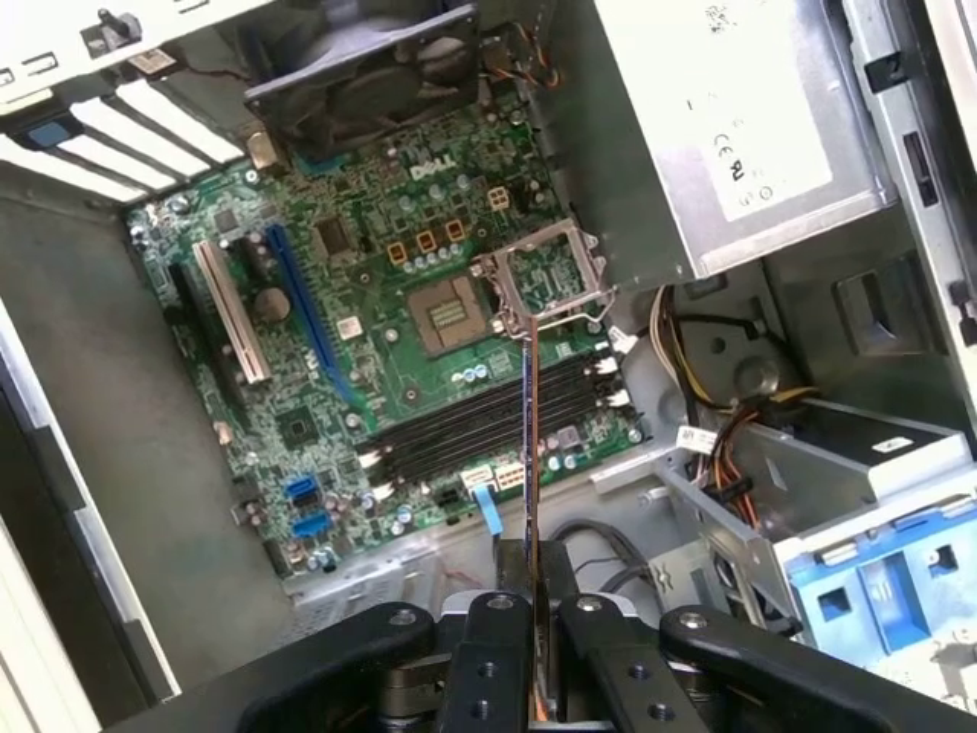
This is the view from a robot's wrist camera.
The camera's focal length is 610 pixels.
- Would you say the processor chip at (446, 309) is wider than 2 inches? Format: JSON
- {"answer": false}
